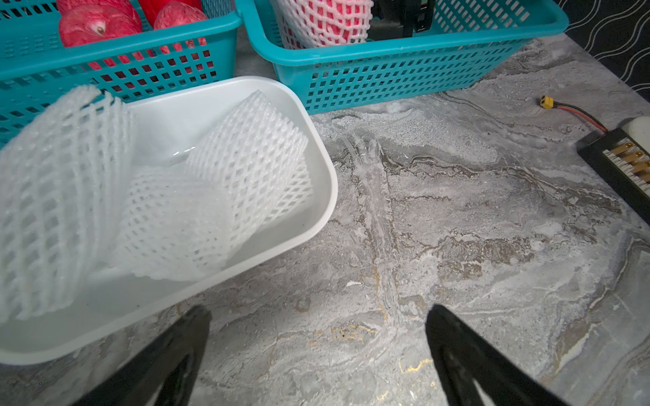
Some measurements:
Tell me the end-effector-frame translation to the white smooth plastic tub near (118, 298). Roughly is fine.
0.17 metres left, then 0.07 metres down, then 0.07 metres forward
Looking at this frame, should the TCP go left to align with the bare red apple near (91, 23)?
yes
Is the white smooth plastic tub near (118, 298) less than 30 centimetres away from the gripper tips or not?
yes
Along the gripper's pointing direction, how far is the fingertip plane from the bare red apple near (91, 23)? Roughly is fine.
0.21 metres
